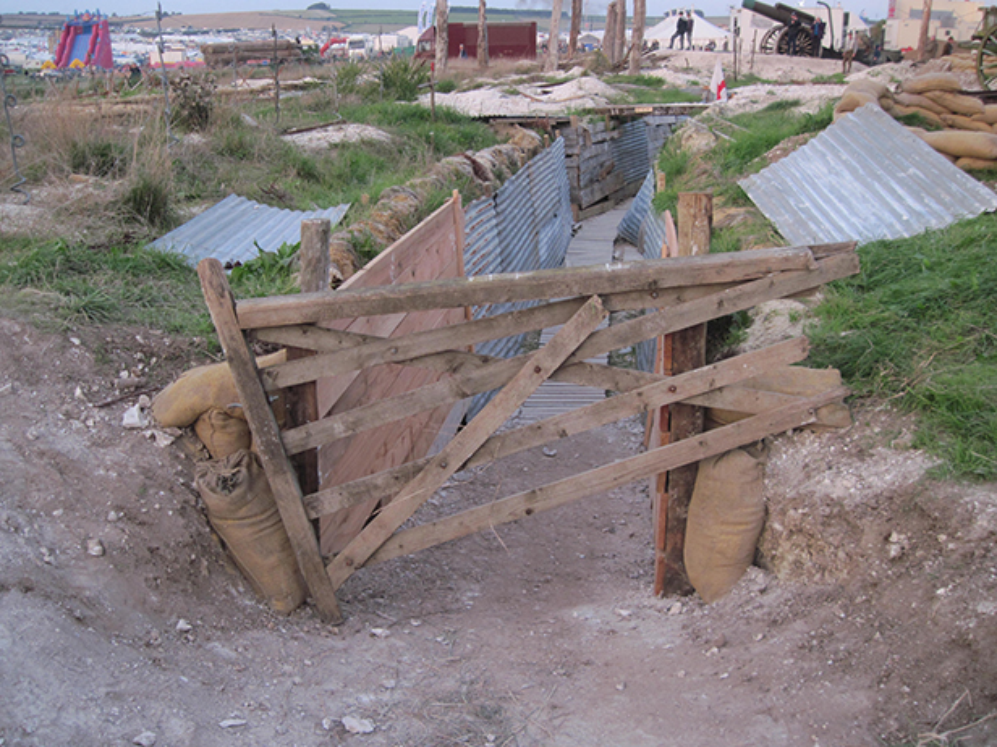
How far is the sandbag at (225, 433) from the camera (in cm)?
358.2
